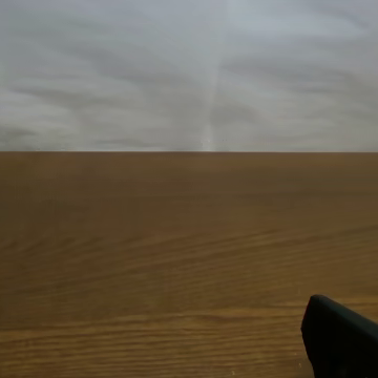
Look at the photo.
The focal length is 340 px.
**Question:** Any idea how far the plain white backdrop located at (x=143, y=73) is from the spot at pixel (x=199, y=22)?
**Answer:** 12.3 centimeters

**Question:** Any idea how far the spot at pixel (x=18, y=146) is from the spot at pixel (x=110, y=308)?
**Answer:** 40.4 centimeters

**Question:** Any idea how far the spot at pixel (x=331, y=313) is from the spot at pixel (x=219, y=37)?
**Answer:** 58.7 centimeters

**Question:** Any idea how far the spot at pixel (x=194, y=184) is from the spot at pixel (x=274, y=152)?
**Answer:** 26.0 centimeters

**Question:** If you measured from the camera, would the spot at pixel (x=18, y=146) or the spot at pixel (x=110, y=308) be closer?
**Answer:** The spot at pixel (x=110, y=308)

